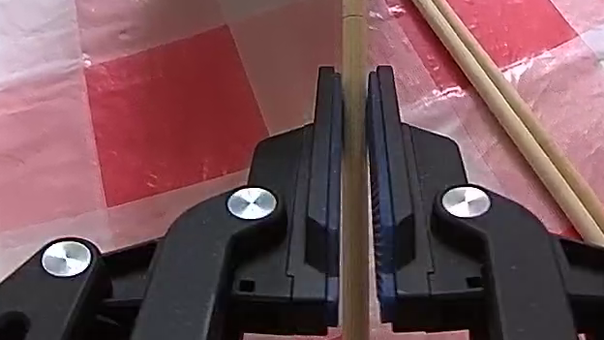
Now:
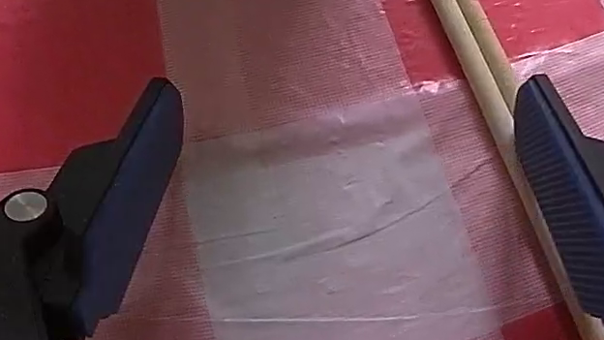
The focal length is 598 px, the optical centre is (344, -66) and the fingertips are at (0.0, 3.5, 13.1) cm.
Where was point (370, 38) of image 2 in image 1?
[404, 65]
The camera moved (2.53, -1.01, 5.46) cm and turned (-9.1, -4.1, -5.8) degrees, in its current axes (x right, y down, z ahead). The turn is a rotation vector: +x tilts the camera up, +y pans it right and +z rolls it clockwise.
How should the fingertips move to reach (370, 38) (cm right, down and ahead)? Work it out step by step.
In image 1: (404, 65)
Lens distortion: small
Corrected for the turn = (404, 65) rotated by (9.1, 4.1, 5.8) degrees = (437, -24)
Shift in x = 437 - 370 = 67 px
Pixels from centre = 437 - 344 = 93 px
Depth = (focal length · move right - pixels from centre · move ahead) / shift = (598 · 2.53 - 93 · 5.46) / 67 = (1512.94 - 507.78) / 67 = 1005.16 / 67 = 15.0 cm
Right of the camera = (x - centre x) · depth / focal length = (370 - 344) · 15.0 / 598 = 0.7 cm
Down from the camera = (y - centre y) · depth / focal length = (38 - (-66)) · 15.0 / 598 = 2.6 cm
Offset = (right, down, depth) - fingertips = (0.7, 2.6, 15.0) - (0.0, 3.5, 13.1) = (0.7, -0.9, 1.9) cm
Between the fingers? no
